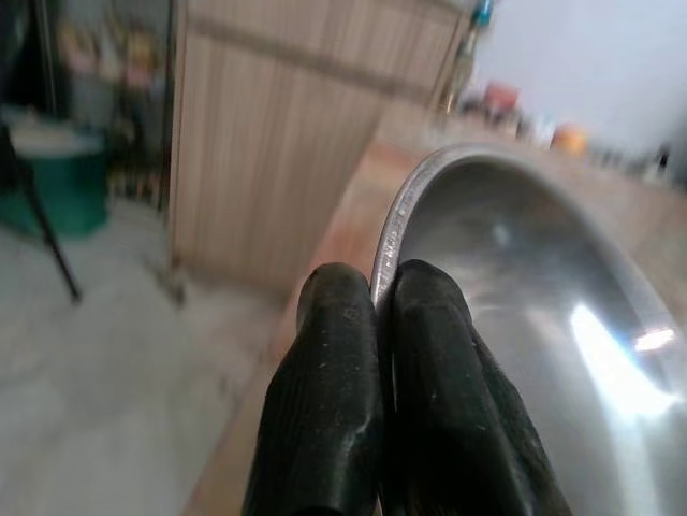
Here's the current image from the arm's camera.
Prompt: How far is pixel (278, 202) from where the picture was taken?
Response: ~109.2 centimetres.

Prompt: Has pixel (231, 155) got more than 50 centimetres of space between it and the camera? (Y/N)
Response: Y.

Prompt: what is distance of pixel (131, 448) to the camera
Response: ~86.2 centimetres.

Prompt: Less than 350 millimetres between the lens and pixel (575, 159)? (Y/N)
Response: N.

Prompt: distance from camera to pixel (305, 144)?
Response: ~101.0 centimetres.

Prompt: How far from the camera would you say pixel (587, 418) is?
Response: ~18.4 centimetres.

